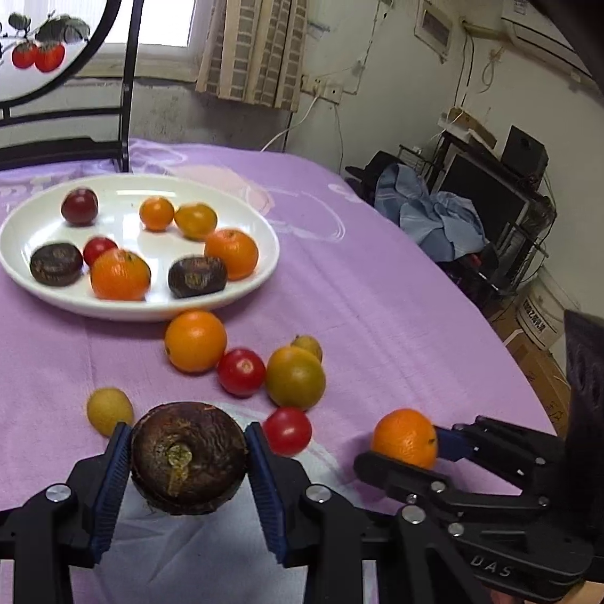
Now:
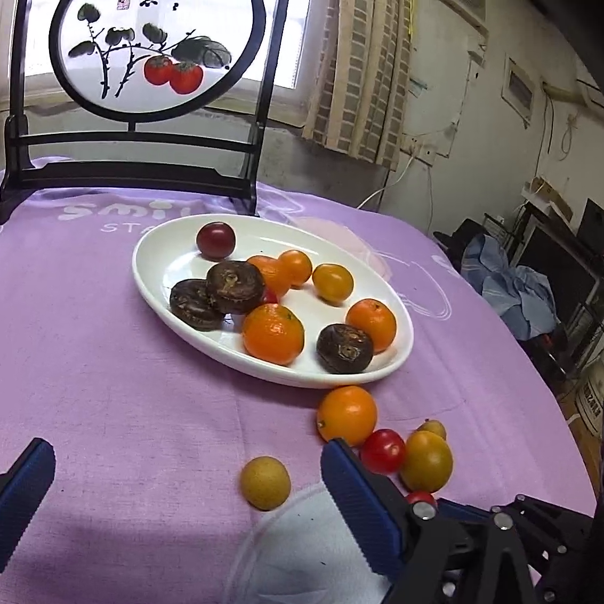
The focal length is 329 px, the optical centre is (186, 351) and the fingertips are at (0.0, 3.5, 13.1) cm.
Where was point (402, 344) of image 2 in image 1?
[264, 266]
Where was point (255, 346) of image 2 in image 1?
[101, 290]
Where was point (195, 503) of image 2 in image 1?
[52, 439]
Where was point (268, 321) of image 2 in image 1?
[109, 265]
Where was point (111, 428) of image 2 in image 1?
out of view
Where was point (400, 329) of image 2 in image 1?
[263, 252]
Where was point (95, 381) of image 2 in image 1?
out of view
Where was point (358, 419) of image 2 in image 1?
[202, 341]
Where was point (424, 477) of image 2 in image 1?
[289, 394]
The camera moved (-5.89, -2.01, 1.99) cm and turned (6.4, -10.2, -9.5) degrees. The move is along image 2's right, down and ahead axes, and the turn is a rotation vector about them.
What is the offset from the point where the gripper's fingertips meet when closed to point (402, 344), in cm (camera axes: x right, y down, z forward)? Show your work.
Match in image 1: (264, 266)
Lens distortion: too large to triangulate
Estimated depth ~ 22.6 cm
Right of the camera ~ 17.6 cm
Down from the camera ~ -0.5 cm
Offset = (right, down, depth) - fingertips = (17.6, -0.5, 22.6) - (0.0, 3.5, 13.1) = (17.6, -4.0, 9.5) cm
Would the fingertips close on that exact spot? no
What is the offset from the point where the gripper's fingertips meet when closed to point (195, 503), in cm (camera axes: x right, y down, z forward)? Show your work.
Match in image 1: (52, 439)
Lens distortion: too large to triangulate
Estimated depth ~ 15.5 cm
Right of the camera ~ 0.5 cm
Down from the camera ~ 7.8 cm
Offset = (right, down, depth) - fingertips = (0.5, 7.8, 15.5) - (0.0, 3.5, 13.1) = (0.5, 4.3, 2.4) cm
Would the fingertips close on that exact spot? no
